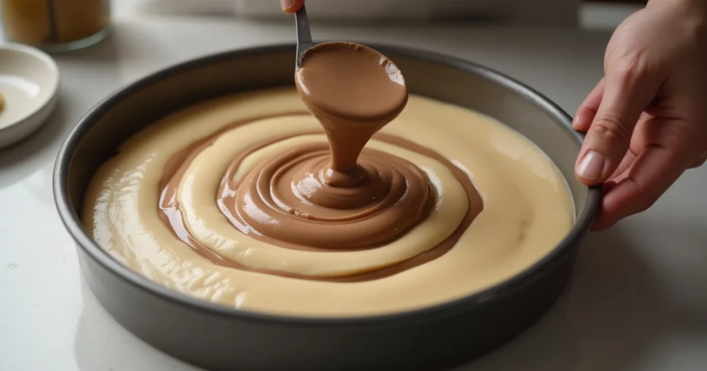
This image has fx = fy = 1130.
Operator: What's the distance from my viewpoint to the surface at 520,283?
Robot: 0.463 m.
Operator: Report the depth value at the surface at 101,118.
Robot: 0.580 m.
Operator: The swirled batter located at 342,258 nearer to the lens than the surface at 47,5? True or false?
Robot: True.
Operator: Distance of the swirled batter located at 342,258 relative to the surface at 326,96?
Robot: 0.075 m.
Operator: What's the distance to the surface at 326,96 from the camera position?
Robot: 0.522 m.
